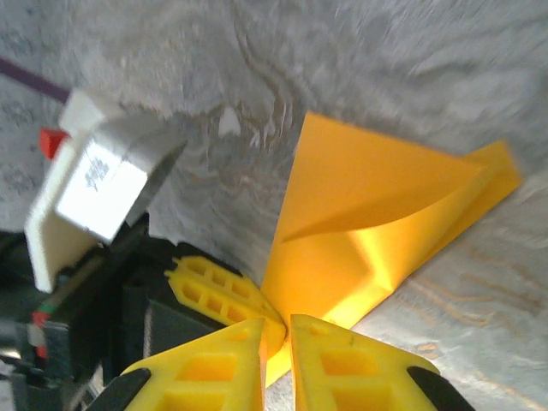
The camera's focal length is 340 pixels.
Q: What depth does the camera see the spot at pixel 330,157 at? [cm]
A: approx. 14.4 centimetres
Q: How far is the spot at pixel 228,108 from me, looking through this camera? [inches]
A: approx. 7.8 inches
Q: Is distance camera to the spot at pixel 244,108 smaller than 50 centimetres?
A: yes
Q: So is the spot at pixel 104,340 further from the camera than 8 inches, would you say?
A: no
